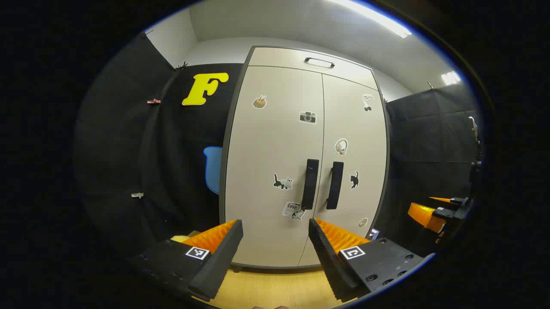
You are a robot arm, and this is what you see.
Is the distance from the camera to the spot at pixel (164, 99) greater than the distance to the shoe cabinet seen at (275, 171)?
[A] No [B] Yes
[B] Yes
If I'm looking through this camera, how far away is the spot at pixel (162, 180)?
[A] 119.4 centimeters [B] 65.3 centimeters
[B] 65.3 centimeters
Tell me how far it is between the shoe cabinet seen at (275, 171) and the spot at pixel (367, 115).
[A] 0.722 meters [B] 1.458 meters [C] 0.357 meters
[C] 0.357 meters
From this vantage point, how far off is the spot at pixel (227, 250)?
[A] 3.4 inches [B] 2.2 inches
[A] 3.4 inches
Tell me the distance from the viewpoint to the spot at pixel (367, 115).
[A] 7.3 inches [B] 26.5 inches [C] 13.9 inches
[C] 13.9 inches
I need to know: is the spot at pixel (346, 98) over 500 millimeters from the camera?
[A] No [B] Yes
[A] No
